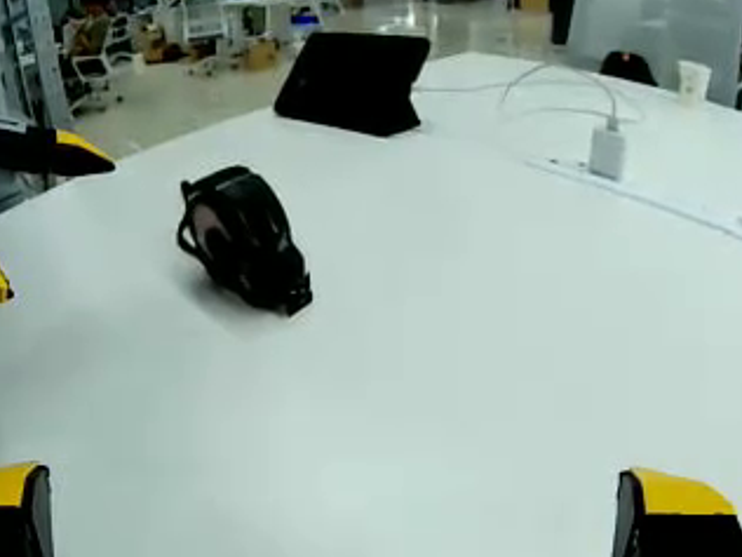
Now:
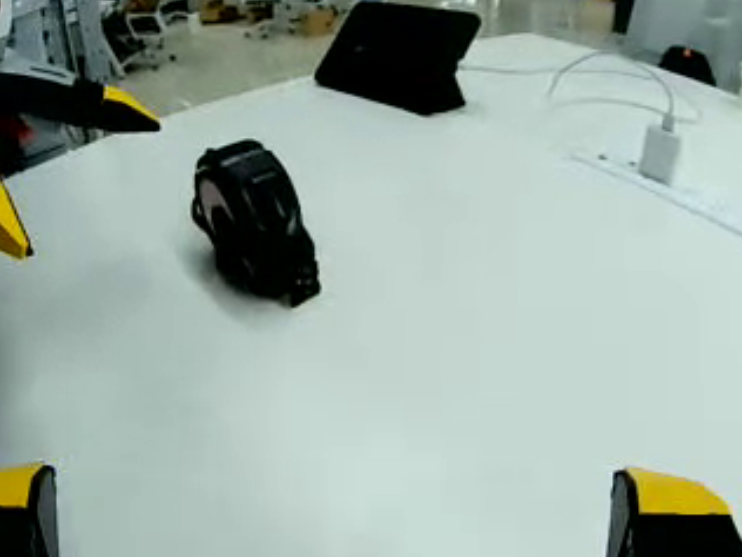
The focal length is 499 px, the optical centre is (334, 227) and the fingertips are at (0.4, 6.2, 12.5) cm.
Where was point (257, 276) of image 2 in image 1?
[253, 290]
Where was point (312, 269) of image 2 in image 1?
[305, 281]
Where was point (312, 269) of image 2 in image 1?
[305, 281]
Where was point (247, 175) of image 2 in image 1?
[240, 196]
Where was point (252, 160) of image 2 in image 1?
[242, 184]
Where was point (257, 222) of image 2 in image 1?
[252, 238]
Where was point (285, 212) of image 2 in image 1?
[277, 229]
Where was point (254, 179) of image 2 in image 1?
[247, 200]
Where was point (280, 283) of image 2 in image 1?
[276, 295]
